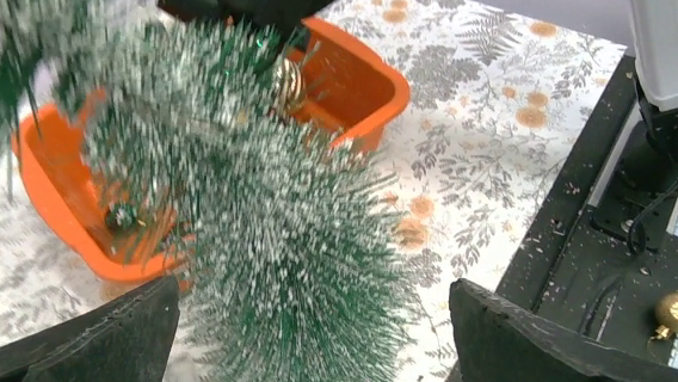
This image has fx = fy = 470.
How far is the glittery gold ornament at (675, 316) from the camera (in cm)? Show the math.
True span ≈ 3.8 cm
Opposite edges: (675, 293), (675, 333)
Span in pixels = 333 − 293 = 40 px
Depth = focal length × true span / span in pixels = 470 × 3.8 / 40 = 44.6 cm
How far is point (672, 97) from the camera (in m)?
0.420
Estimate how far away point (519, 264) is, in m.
0.502
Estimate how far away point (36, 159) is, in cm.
47.1
